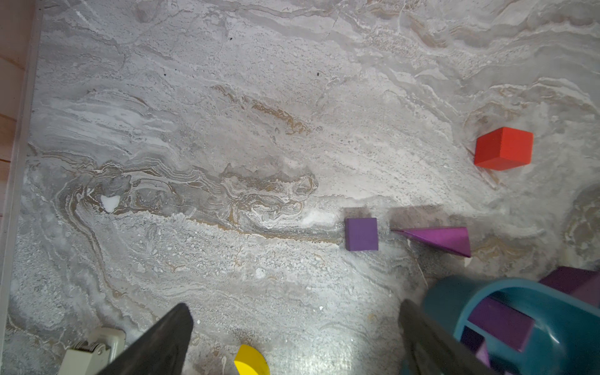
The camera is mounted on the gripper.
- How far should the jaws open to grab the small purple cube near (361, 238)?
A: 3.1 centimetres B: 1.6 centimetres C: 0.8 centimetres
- A: 3.1 centimetres
